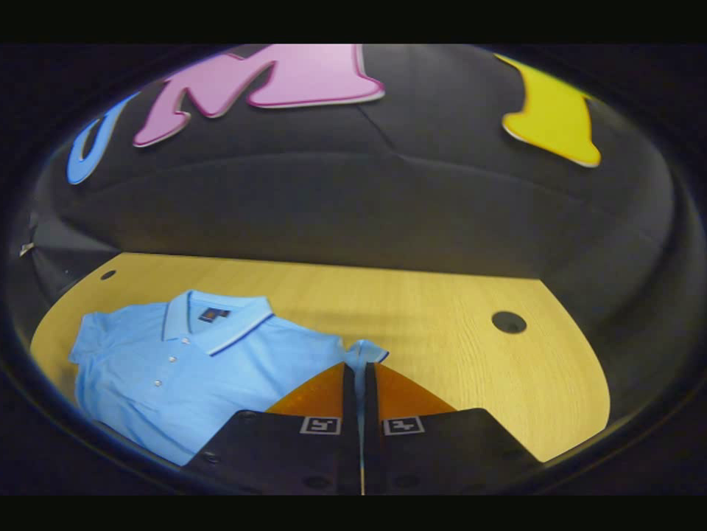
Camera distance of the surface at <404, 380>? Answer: 0.108 m.
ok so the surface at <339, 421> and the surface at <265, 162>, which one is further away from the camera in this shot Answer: The surface at <265, 162>.
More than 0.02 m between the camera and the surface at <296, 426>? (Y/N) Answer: Y.
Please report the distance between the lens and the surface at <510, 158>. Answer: 0.203 m.
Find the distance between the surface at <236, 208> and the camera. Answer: 0.326 m.
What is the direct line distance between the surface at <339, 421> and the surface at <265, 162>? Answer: 0.322 m.
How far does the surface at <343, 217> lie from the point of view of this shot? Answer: 0.339 m.
